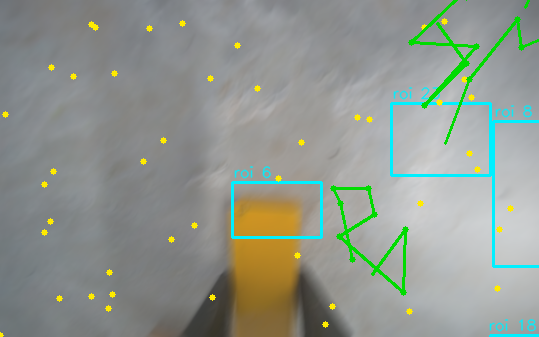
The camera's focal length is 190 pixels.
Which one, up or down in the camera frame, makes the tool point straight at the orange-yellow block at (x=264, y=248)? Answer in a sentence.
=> In this camera frame, the fingers aim at the orange-yellow block at (x=264, y=248) once they move up.
